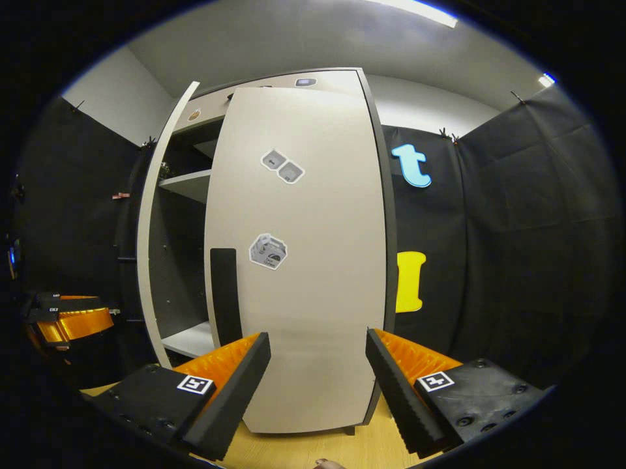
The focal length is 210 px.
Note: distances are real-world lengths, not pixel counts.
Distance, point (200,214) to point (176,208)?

4.4 inches

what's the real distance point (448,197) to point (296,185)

34.6 inches

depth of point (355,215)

11.1 inches

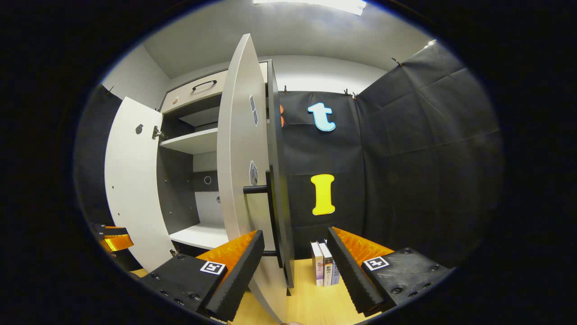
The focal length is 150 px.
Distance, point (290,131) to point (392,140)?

26.6 inches

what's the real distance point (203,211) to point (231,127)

28.2 inches

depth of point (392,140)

27.6 inches

